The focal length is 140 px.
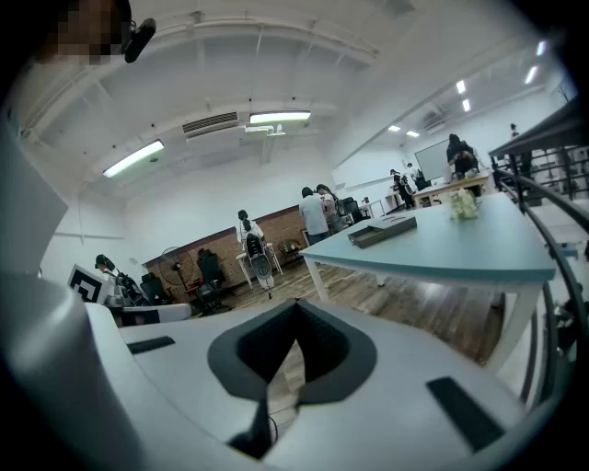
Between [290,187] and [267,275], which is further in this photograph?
[290,187]

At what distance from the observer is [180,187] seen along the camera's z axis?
8.938ft

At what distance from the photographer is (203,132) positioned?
1647 mm

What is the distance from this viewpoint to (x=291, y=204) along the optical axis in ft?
11.739

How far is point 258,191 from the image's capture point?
10.936ft

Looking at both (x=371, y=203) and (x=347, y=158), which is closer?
(x=347, y=158)

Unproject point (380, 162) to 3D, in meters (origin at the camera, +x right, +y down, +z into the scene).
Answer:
(3.314, -2.757, 4.663)

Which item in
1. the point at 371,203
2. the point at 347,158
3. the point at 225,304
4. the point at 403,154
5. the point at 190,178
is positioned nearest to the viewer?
the point at 225,304

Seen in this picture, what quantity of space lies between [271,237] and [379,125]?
3478 mm

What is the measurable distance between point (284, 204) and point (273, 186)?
55.7 centimetres

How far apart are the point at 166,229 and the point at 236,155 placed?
8.151 ft

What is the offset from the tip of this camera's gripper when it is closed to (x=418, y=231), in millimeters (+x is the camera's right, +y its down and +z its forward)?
(544, -57, 392)

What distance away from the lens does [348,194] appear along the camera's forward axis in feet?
13.691

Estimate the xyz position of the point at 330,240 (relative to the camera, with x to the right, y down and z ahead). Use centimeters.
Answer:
(26.6, 6.4, 105.3)

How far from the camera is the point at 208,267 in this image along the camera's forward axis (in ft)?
8.226

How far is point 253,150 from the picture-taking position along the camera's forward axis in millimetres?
3217

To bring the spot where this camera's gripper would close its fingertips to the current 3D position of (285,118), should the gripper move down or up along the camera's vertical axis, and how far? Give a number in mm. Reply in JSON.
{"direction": "up", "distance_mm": 2148}

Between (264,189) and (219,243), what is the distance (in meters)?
1.724

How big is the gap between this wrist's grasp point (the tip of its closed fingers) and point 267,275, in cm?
241.6

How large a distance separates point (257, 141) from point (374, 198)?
417.2cm

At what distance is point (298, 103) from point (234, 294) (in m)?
4.232

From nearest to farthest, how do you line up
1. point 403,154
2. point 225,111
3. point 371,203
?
point 225,111
point 371,203
point 403,154

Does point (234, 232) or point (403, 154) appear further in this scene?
point (403, 154)

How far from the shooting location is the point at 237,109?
1878mm

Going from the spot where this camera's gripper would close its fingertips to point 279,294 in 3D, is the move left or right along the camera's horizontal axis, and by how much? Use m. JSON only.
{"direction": "left", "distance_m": 0.261}

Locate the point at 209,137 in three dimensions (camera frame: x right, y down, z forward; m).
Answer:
(-1.383, -1.511, 1.753)

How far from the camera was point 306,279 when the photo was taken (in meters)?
2.312
